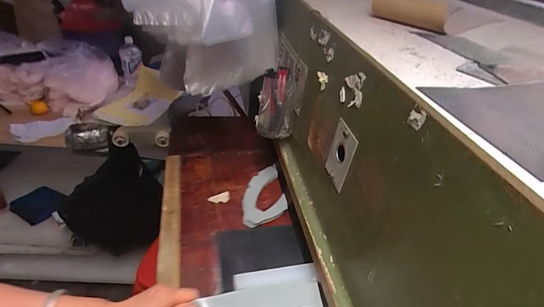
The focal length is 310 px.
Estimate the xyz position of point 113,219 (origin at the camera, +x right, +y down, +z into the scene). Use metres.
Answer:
(-0.499, 0.208, 0.971)

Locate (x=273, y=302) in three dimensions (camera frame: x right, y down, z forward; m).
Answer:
(0.002, 0.215, 0.446)

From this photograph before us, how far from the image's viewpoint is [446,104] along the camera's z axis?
0.954 feet

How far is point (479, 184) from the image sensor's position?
0.222 meters

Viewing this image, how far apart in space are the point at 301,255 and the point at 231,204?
191 millimetres

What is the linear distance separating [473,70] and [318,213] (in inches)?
11.81

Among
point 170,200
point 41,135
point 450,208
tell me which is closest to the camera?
point 450,208

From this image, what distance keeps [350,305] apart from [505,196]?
0.273m

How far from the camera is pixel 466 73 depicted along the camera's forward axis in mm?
375

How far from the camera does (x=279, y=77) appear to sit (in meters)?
0.627

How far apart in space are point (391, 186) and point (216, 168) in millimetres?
480

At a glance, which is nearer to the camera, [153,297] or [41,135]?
[153,297]

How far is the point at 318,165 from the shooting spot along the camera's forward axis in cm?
52.8

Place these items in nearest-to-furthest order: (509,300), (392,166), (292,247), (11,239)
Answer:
(509,300), (392,166), (292,247), (11,239)

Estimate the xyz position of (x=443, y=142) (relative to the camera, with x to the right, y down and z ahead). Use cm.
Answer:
(14.2, -0.9, 25.6)

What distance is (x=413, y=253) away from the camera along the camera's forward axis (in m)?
0.305

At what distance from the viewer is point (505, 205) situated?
0.669ft

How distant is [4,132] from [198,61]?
2.662 ft

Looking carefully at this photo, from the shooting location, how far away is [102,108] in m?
1.118

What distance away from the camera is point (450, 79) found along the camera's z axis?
1.179ft

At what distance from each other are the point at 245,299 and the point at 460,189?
1.050 feet

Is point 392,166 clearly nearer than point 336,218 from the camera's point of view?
Yes

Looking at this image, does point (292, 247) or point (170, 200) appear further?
point (170, 200)
